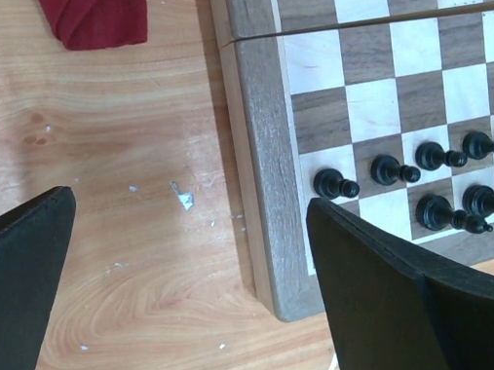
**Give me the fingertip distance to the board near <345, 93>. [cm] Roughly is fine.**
11 cm

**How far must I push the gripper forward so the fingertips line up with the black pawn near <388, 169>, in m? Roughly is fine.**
0.05 m

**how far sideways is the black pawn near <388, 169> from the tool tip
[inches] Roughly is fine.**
right by 4 in

